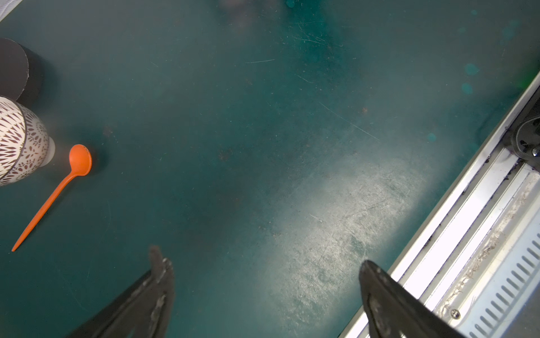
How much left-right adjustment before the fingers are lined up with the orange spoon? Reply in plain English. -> Best guess: 267 millimetres left.
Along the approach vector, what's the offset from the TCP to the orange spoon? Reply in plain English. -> Roughly 184 millimetres.
